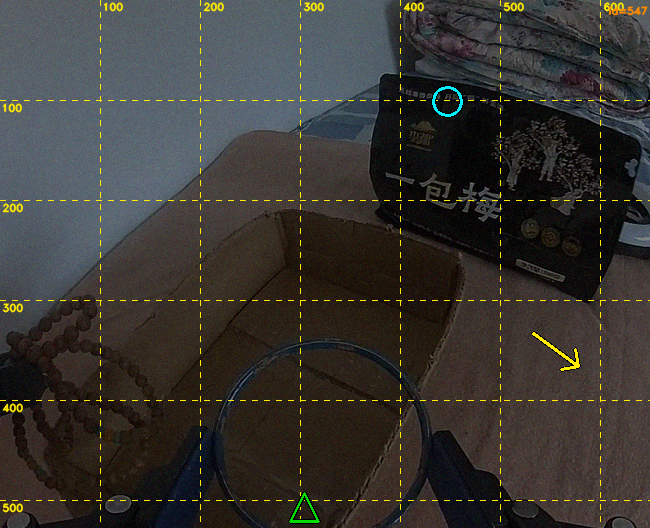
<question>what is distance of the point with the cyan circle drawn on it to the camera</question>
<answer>28.7cm</answer>
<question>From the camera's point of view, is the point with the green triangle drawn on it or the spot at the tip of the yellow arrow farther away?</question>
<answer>the spot at the tip of the yellow arrow</answer>
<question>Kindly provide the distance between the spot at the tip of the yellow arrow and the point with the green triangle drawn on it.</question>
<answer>22.1cm</answer>
